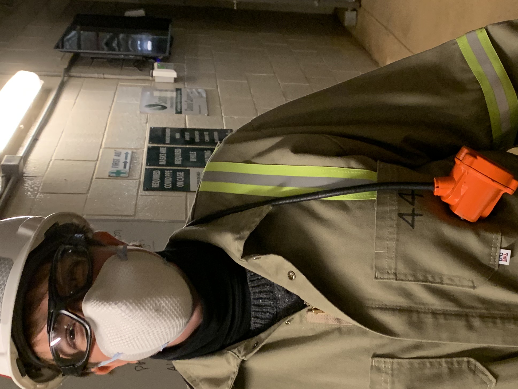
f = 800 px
From this photo, how wide is the white dust mask at (137, 304)? Answer in cm. Round it. Number only. Answer: 14
